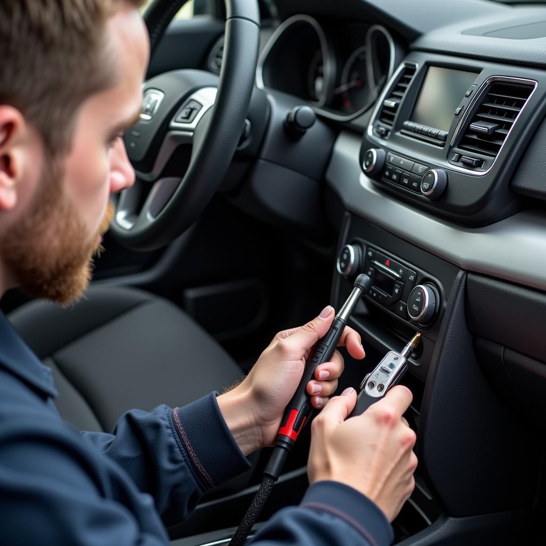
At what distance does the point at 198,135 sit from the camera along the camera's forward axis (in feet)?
3.90

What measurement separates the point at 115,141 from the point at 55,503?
0.35m

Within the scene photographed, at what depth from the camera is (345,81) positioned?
4.84 ft

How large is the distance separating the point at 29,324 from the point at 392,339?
0.76 m

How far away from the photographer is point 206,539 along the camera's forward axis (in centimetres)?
104

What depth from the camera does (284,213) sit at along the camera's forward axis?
143 cm

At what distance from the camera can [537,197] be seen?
0.86 metres

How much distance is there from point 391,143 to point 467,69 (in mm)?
173

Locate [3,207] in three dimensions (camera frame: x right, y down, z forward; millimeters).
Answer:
(-219, -53, 553)

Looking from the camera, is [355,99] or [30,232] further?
[355,99]

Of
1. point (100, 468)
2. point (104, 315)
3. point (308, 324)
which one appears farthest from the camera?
point (104, 315)

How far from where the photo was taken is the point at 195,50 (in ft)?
6.11

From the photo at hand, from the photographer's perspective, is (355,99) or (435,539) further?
(355,99)

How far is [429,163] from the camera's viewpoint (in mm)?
1012

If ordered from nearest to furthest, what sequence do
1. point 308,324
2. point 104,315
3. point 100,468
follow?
point 100,468 → point 308,324 → point 104,315

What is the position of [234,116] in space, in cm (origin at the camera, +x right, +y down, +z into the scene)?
(-6, -24, 105)

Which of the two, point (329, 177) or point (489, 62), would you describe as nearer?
point (489, 62)

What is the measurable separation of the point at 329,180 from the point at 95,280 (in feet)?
2.46

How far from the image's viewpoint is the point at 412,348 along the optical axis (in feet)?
3.22

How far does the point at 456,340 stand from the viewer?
0.95m

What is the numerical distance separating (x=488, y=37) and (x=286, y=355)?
59 centimetres

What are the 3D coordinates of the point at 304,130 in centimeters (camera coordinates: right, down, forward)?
(6, -28, 132)

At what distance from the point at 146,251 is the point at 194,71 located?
60cm
